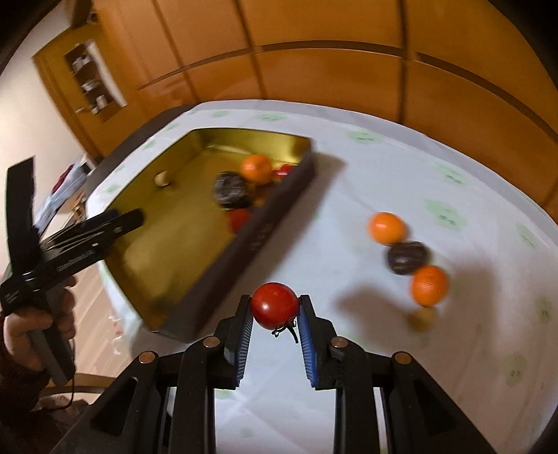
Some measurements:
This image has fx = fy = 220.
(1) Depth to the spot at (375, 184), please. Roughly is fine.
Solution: about 257 mm
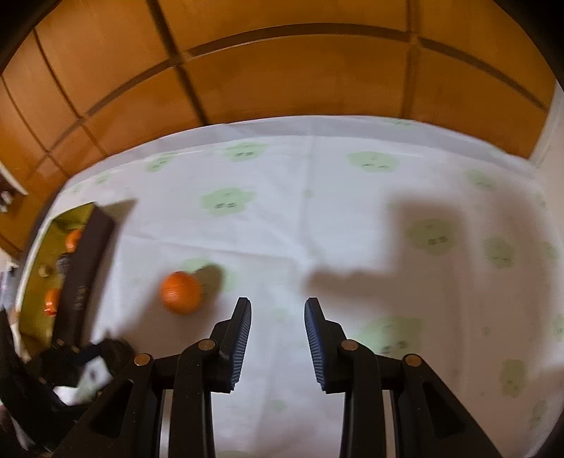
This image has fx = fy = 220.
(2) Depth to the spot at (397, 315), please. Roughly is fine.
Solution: about 158 mm
